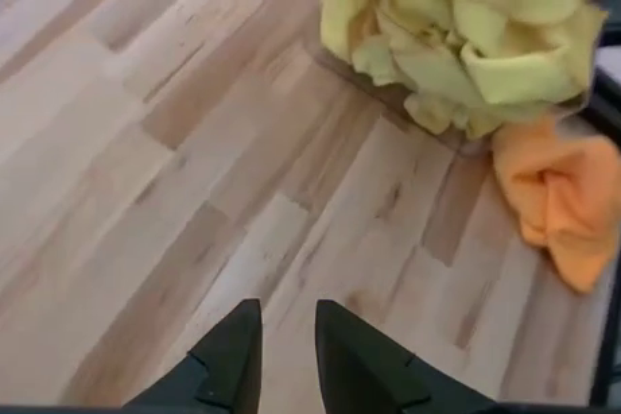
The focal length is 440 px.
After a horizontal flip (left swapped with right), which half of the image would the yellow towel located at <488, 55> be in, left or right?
left

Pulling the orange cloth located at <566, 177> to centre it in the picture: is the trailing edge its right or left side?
right

